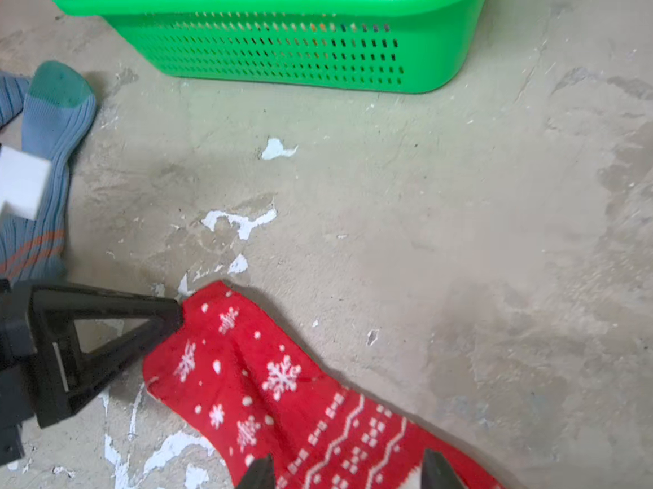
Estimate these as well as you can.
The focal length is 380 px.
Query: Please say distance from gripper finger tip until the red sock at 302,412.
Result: 4.7 inches
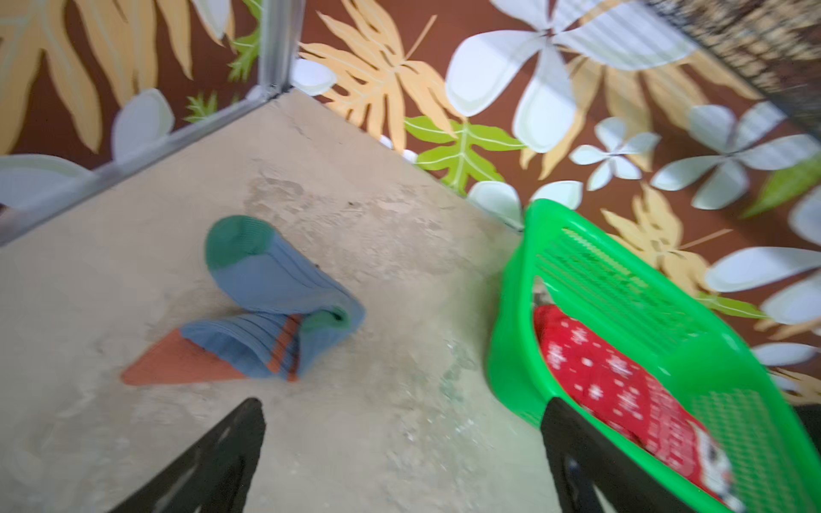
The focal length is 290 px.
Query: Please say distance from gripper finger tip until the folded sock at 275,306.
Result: 6.5 inches
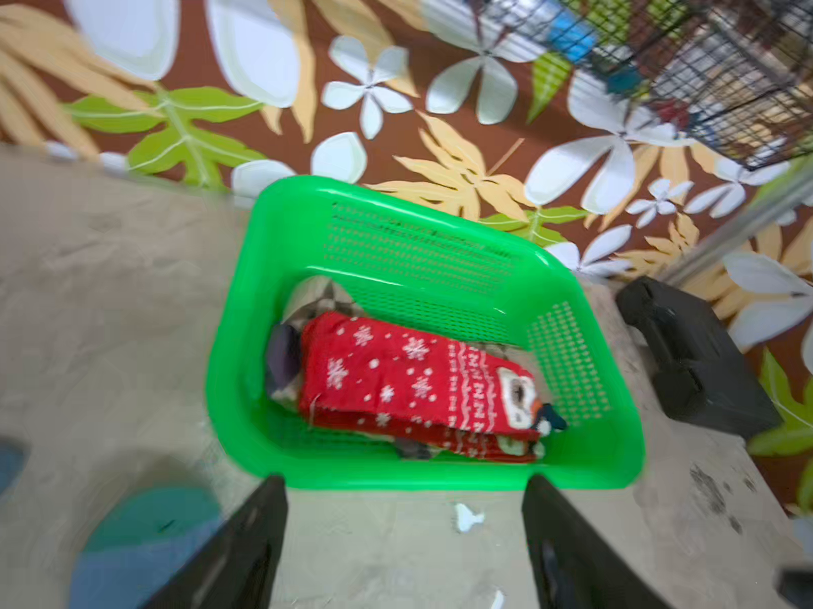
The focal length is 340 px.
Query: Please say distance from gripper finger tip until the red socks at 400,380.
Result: 7.9 inches
